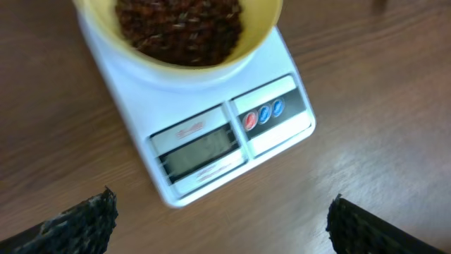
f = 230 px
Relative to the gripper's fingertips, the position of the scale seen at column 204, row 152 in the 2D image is higher.
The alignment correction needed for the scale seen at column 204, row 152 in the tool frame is 1.6 cm to the left and 2.8 cm down.
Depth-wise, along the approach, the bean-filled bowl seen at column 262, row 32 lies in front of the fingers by 8.5 cm.
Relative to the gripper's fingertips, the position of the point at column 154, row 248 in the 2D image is lower.
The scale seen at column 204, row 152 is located 9.4 cm from the end effector's fingertips.
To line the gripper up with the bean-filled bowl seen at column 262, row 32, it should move 2.4 cm to the right and 6.3 cm up.
